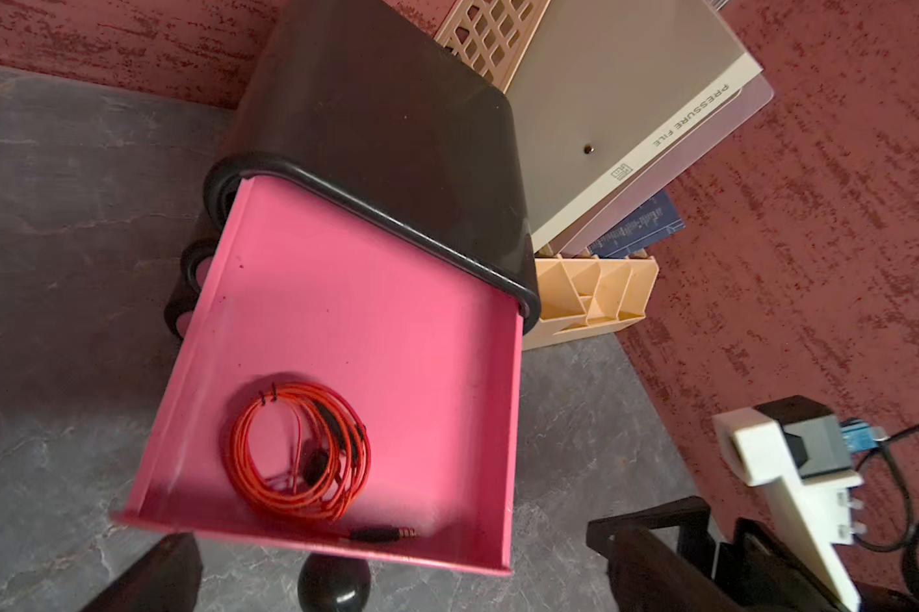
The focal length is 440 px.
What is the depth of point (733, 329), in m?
0.608
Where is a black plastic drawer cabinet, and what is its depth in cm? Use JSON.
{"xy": [379, 106], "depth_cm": 24.6}
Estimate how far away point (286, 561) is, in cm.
28.6
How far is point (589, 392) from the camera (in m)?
0.561
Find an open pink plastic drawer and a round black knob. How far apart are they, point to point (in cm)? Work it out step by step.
Open pink plastic drawer: at (379, 295), depth ≈ 25.3 cm
Round black knob: at (333, 592), depth ≈ 17.4 cm
Offset across the image ≈ 11.2 cm
Depth offset = 25.3 − 17.4 = 7.9 cm
Straight-line distance = √(offset across the image² + depth offset²) = √(11.2² + 7.9²) = 13.7 cm
